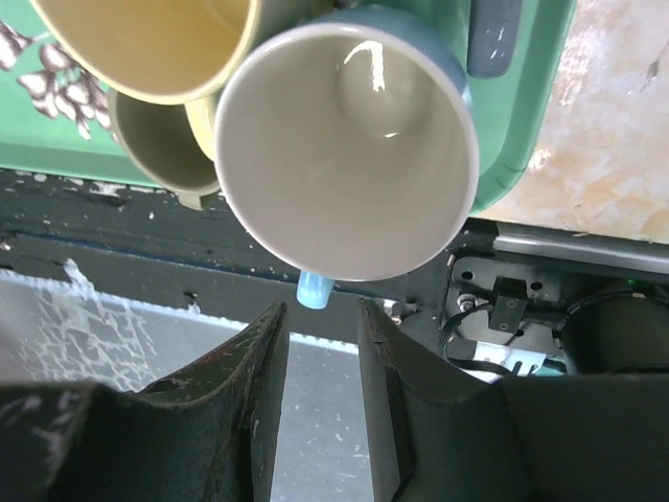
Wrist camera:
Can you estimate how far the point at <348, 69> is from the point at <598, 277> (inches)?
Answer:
7
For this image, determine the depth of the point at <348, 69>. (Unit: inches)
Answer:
7
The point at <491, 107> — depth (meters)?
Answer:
0.20
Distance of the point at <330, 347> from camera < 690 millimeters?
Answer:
yes
